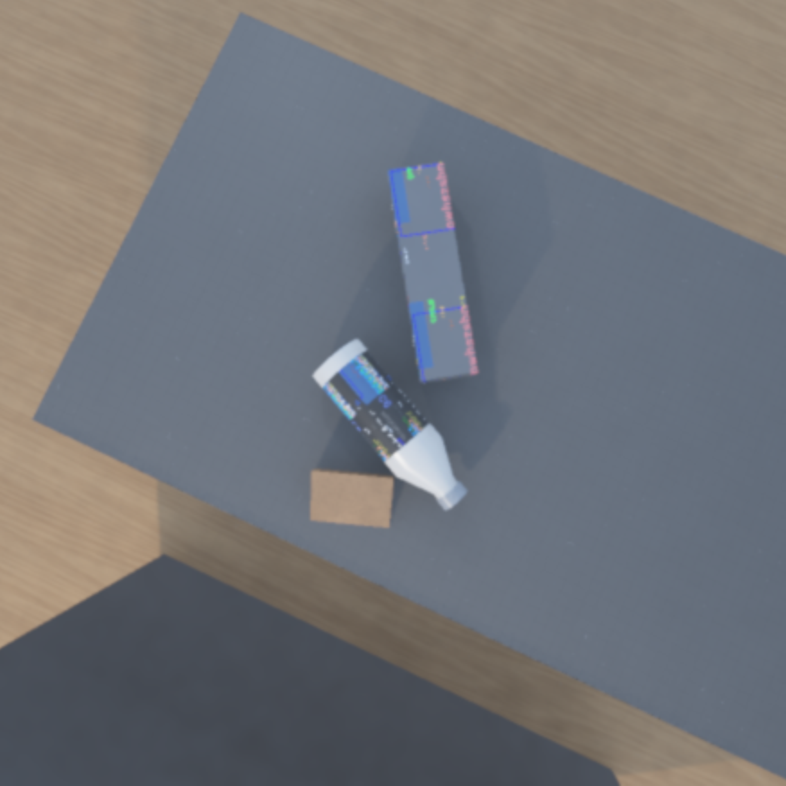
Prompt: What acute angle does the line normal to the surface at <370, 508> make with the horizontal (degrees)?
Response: Approximately 61 deg

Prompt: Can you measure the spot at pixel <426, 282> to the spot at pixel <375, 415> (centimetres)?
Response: Approximately 14.1 cm

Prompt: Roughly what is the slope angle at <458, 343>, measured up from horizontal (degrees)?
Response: Approximately 0 deg

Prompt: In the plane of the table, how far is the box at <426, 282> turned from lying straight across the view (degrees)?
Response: Approximately 81 deg

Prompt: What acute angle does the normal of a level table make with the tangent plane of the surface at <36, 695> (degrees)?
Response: Approximately 0 deg

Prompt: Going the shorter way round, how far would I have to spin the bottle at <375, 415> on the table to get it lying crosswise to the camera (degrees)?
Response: Approximately 50 deg

